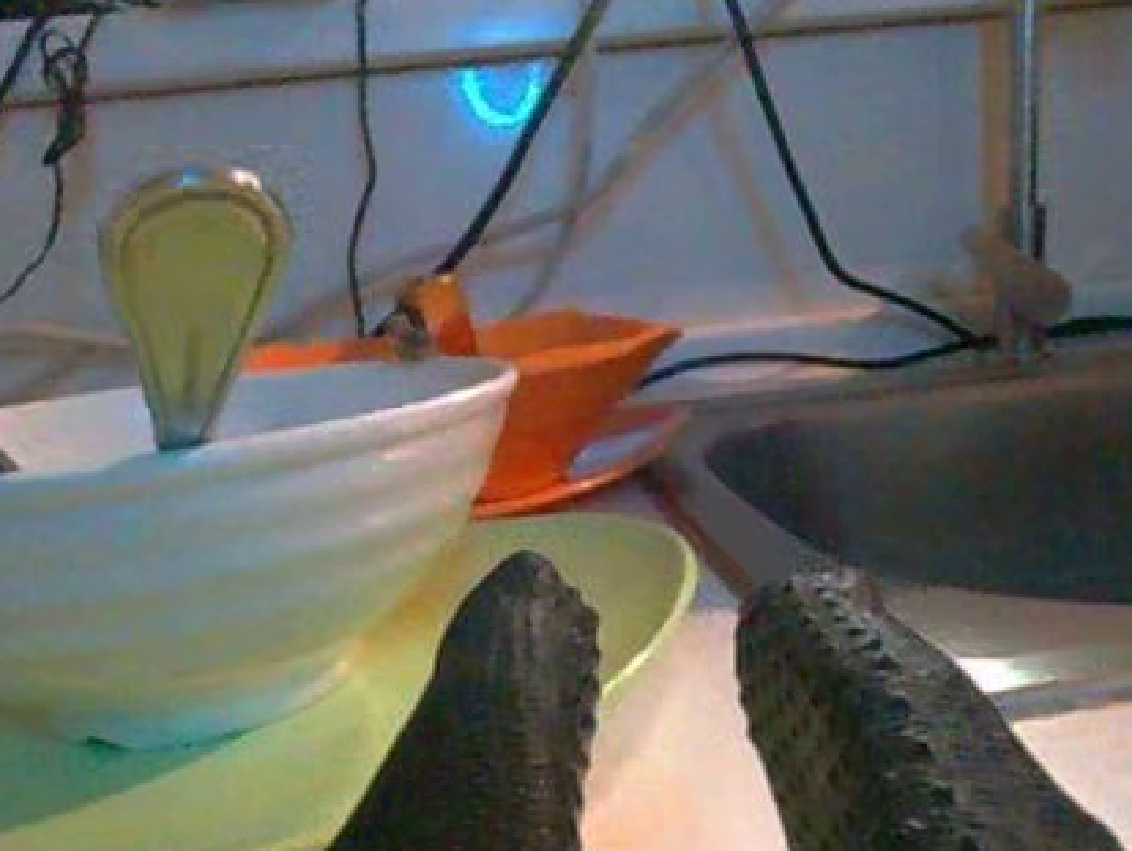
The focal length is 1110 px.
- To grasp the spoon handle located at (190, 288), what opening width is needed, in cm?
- Maybe 2.8 cm.
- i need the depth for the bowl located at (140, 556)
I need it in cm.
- It's about 18.3 cm away.
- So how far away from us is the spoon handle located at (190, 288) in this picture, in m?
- Close to 0.181 m.
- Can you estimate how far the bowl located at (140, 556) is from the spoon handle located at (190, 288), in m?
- Just about 0.045 m.
